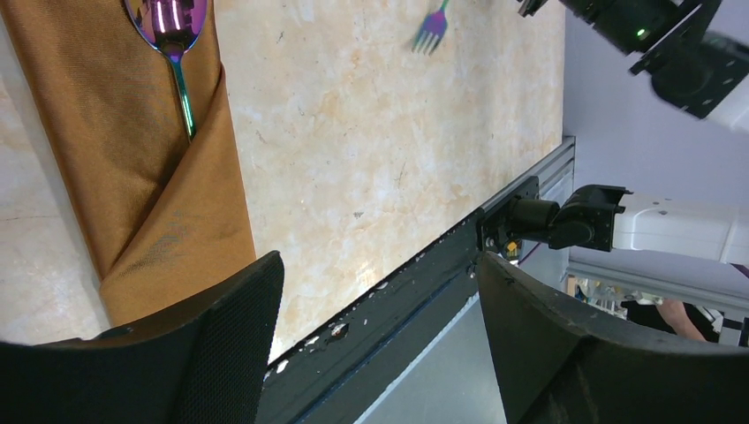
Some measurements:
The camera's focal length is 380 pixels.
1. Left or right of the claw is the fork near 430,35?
right
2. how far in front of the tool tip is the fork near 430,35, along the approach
301 millimetres
